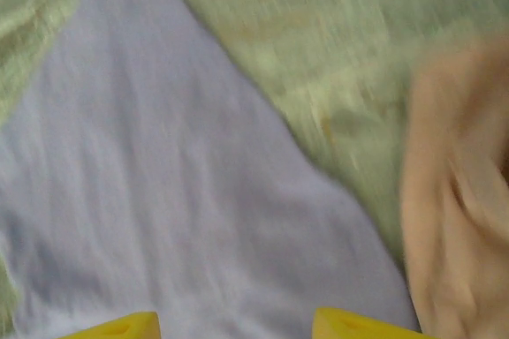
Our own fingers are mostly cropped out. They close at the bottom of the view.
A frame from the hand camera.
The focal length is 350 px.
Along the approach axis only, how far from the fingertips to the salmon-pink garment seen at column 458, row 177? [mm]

42mm

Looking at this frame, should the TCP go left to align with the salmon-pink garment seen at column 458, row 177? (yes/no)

No

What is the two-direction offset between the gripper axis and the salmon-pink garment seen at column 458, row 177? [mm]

78mm right, 26mm up

